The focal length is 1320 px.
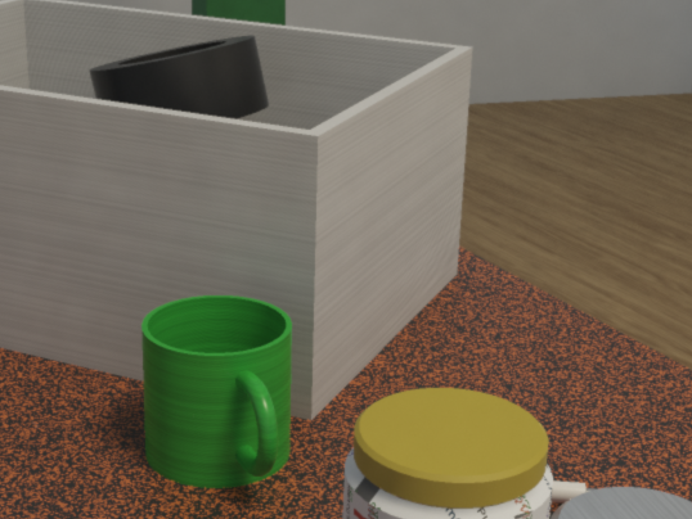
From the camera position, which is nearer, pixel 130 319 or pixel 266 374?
pixel 266 374

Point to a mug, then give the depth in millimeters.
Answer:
(216, 389), 667 millimeters

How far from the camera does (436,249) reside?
92.8 centimetres

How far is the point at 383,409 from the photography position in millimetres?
561

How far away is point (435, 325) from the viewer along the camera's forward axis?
89.4 cm

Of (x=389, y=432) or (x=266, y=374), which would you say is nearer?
(x=389, y=432)

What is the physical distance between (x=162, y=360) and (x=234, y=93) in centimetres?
25.9

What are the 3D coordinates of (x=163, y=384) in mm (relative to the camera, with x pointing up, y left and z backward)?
(-64, 94, -676)

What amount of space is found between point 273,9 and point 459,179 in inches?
55.81

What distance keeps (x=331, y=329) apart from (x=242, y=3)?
1.58 m

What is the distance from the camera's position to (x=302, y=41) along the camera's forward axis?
96.5 cm

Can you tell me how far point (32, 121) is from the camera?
0.77 meters

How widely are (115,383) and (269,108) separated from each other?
28.4cm

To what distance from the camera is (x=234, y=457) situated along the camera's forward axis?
2.241 feet

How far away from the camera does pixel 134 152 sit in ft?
2.46

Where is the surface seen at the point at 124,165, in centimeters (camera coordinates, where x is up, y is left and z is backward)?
(5.4, 12.7, -75.6)

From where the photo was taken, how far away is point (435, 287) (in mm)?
941

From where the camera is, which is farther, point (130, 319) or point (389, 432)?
point (130, 319)
